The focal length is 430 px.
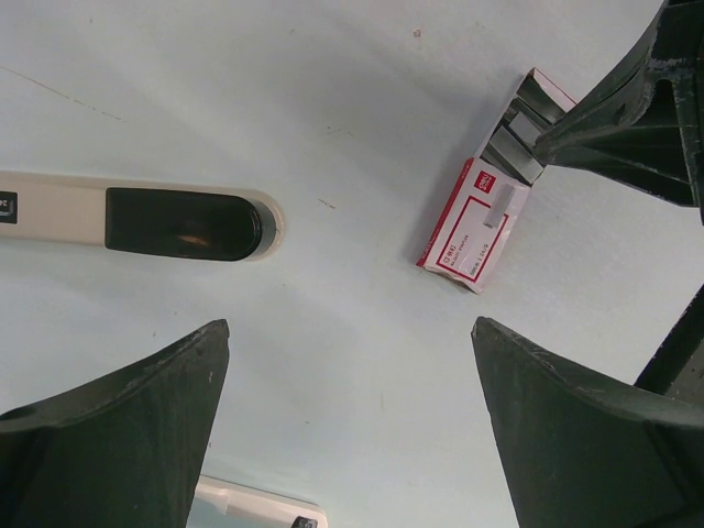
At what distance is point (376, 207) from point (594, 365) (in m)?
0.177

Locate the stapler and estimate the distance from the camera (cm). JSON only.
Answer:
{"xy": [176, 223], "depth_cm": 17.0}

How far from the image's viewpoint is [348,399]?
0.252 meters

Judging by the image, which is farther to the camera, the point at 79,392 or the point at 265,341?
the point at 265,341

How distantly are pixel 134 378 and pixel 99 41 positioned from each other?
0.630ft

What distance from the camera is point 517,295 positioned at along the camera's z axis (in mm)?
261

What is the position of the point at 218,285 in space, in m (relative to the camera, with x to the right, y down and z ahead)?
(-0.074, 0.010, 0.230)

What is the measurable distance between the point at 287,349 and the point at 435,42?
188mm

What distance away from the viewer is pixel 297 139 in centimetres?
22.8

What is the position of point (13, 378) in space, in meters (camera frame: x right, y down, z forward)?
(-0.175, 0.057, 0.218)

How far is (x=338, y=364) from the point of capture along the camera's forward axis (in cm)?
24.8

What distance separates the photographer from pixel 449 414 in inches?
10.41

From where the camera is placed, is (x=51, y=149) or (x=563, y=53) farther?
(x=563, y=53)

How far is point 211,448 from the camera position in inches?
9.48

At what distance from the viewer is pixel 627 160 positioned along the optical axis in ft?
0.614

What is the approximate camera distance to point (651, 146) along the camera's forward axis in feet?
0.588

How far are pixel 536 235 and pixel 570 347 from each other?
7.6 cm
